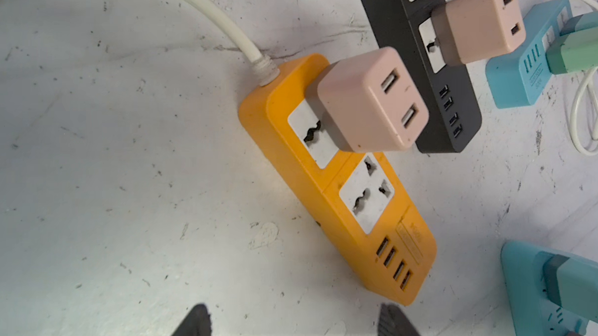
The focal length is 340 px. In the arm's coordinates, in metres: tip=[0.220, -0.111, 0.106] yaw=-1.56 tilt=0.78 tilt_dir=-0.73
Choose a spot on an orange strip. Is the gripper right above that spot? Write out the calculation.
Orange strip: at (314, 184)
Going straight down, the gripper lands at: (195, 254)
Offset right in the picture ≈ 0.051 m
Offset up in the picture ≈ 0.032 m
Picture right, in the arm's axes = (cos(yaw), sin(yaw)) = (cos(-1.56), sin(-1.56)) = (0.011, -1.000)
Picture up, in the arm's axes = (-sin(yaw), cos(yaw)) = (1.000, 0.011)
Move = offset right × picture right + offset up × picture up = 0.051 × (0.011, -1.000) + 0.032 × (1.000, 0.011) = (0.033, -0.051) m
Goal = tip + move = (0.220, -0.111) + (0.033, -0.051) = (0.253, -0.162) m
Distance to move = √(0.033² + (-0.051)²) = 0.061 m
Lined up (within 0.02 m)? 0.061 ≥ 0.02, so no
